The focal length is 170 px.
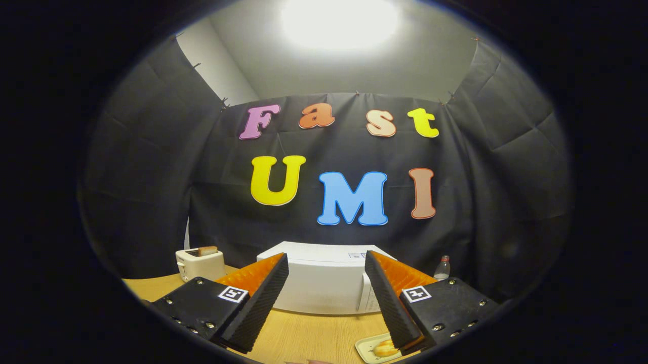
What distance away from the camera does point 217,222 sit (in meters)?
0.78

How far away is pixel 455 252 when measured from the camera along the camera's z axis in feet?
1.97

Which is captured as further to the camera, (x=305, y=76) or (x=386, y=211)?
(x=305, y=76)

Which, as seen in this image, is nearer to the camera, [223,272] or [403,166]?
[223,272]

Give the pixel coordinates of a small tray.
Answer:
[366,349]

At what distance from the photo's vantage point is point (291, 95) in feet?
3.46

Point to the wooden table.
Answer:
(303, 338)

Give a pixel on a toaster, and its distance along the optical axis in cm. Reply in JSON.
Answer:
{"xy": [200, 263], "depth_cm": 40.1}

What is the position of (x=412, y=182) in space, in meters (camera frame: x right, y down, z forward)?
(0.432, -0.037, 0.771)

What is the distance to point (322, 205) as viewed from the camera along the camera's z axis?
781 millimetres

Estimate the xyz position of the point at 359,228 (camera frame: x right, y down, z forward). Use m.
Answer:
(0.144, 0.210, 0.734)

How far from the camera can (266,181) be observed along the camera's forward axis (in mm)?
836

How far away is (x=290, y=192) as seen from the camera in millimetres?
810

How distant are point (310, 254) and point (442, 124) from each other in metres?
1.18

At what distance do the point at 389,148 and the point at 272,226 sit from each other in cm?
77.3

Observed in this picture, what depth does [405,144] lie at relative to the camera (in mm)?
842

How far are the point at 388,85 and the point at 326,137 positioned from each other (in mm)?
1634

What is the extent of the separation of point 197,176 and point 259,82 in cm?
195.0

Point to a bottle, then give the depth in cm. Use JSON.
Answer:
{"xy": [441, 268], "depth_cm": 40.8}

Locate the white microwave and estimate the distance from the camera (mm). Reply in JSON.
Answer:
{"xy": [324, 280], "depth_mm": 370}

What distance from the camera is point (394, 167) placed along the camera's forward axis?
807 millimetres

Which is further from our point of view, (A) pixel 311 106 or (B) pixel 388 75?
(B) pixel 388 75
